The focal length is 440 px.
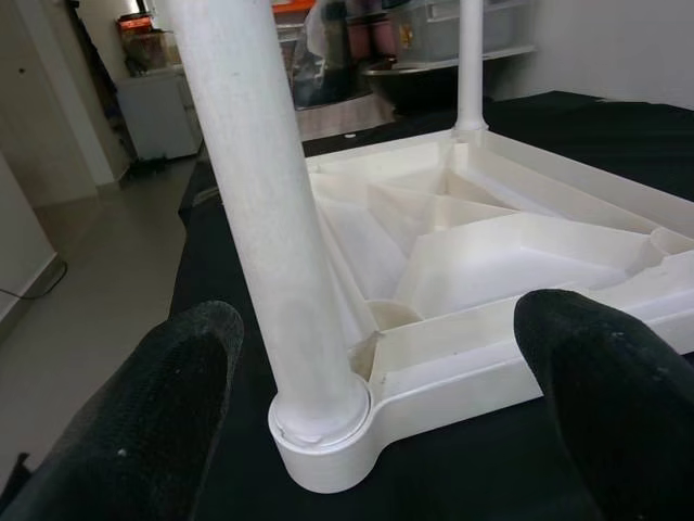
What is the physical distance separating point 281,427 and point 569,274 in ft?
0.795

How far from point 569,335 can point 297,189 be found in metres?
0.111

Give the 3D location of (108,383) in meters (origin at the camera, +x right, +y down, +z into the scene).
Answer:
(-0.039, 0.020, 0.068)

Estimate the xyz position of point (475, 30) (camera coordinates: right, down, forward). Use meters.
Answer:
(0.165, -0.311, 0.599)

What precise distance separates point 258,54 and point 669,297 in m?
0.250

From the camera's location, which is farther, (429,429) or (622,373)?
(429,429)

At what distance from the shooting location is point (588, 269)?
33.0cm

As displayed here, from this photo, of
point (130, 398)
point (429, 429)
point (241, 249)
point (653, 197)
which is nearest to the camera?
point (130, 398)

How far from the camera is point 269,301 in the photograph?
177 millimetres

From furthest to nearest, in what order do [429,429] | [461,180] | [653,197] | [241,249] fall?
[461,180]
[653,197]
[429,429]
[241,249]

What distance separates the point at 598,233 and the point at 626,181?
0.316ft

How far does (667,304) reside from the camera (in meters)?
0.244

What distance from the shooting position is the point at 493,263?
1.183 feet

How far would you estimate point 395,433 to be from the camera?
22.9 cm

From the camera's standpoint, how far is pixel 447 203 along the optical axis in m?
0.435

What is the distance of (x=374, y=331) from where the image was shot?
0.851 ft

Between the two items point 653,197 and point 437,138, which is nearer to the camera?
point 653,197

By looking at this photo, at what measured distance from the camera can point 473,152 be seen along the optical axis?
0.583 meters

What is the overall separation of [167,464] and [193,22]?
0.127 meters

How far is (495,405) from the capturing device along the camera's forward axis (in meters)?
0.238

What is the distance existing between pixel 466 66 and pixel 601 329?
0.639 meters

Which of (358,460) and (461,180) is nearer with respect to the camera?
(358,460)

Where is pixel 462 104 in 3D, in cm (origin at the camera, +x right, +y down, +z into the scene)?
(16.3, -23.2, 66.5)
